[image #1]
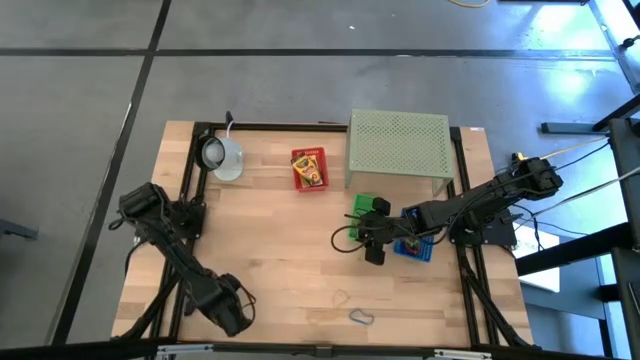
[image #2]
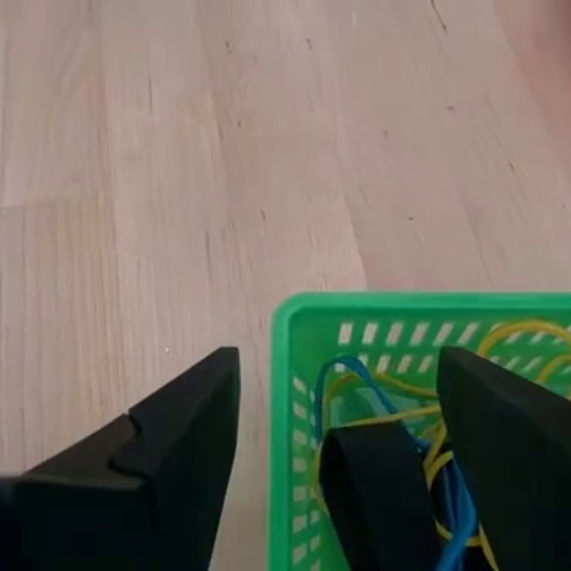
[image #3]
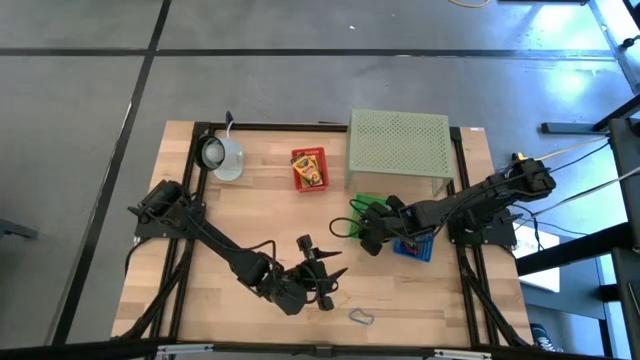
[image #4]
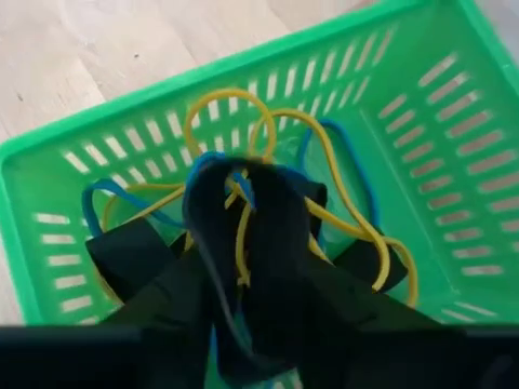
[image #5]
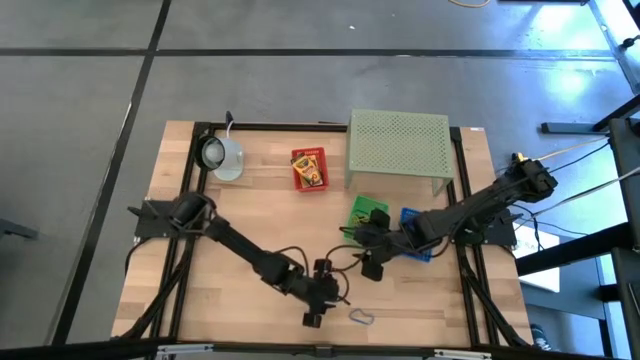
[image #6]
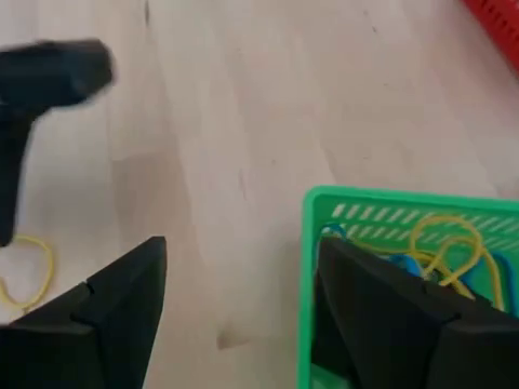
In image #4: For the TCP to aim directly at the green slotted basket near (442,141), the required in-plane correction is 2.8 inches right and 1.2 inches up.
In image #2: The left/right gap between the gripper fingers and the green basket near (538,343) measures 2.3 inches right.
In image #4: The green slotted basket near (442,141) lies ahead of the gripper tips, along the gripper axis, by 1.2 inches.
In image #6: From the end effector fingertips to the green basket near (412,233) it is 4.7 inches.
